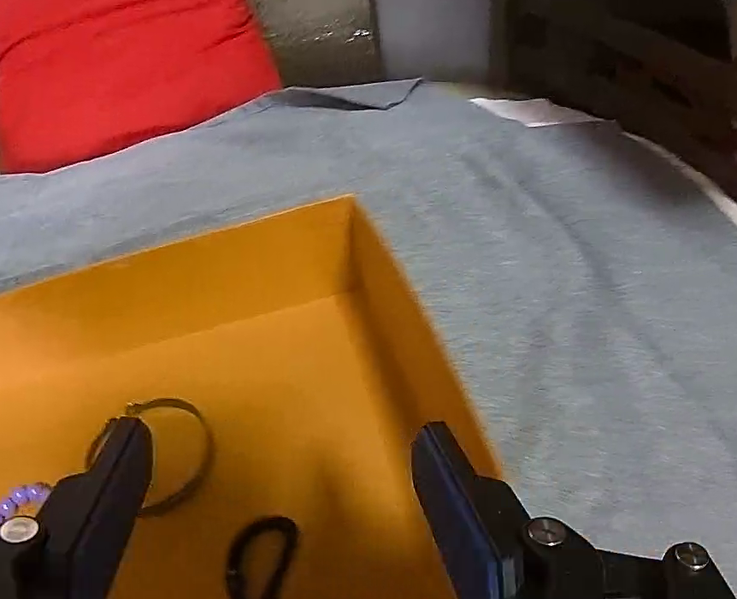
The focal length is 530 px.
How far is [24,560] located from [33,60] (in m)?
0.742

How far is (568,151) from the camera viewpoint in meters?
0.382

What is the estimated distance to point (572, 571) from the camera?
2.74 inches

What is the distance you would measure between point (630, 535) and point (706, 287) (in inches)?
6.56

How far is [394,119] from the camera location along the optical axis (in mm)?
467

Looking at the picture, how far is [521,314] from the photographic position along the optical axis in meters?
0.264

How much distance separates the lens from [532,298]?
270mm

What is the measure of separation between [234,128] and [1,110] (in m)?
0.379

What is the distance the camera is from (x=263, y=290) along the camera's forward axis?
0.898 ft

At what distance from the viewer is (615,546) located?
174 mm

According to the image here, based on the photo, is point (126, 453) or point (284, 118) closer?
point (126, 453)

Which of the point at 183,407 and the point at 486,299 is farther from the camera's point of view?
the point at 486,299

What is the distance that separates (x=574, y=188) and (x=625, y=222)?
0.146 ft

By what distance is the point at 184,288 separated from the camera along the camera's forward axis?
258mm

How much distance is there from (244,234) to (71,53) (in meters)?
0.540

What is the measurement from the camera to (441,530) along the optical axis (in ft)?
0.312

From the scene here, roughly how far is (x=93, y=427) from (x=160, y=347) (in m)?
0.059

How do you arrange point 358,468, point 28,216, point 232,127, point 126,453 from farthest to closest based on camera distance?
1. point 232,127
2. point 28,216
3. point 358,468
4. point 126,453

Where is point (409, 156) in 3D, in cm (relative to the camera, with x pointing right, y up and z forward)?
(3.4, 11.0, 39.8)

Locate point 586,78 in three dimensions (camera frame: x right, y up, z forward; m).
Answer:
(0.373, 0.354, 0.760)

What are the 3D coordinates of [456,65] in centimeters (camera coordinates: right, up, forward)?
(17.7, 43.3, 91.1)

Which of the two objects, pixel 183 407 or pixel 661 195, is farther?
pixel 661 195

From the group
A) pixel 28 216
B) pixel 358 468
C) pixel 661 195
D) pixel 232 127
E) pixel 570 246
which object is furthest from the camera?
pixel 232 127
